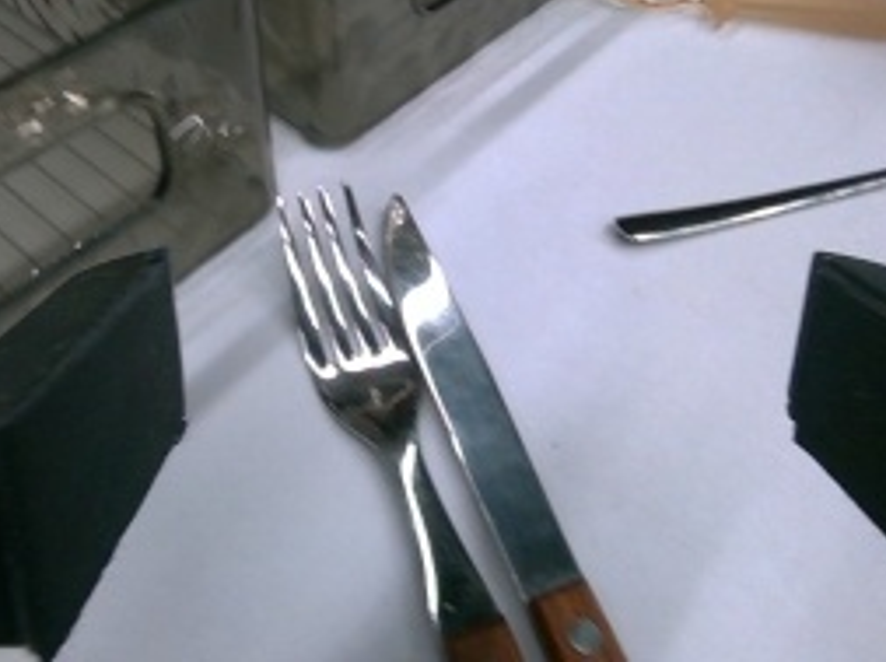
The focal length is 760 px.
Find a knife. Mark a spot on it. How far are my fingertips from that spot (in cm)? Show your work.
Where the fingertips would meet: at (485, 291), depth ≈ 11.4 cm
Knife: at (565, 614), depth ≈ 14.3 cm
Ahead = object depth - fingertip depth = 14.3 - 11.4 = 2.9 cm
Right of the fingertips ≈ 1.8 cm
Down from the fingertips ≈ 6.3 cm
Straight-line distance = √(ahead² + right² + down²) = √(2.9² + 1.8² + 6.3²) = 7.2 cm
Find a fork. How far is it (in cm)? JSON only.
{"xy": [365, 373], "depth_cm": 17.9}
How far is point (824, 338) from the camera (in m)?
0.090
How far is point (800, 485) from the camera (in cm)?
17.2
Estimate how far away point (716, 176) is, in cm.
23.3
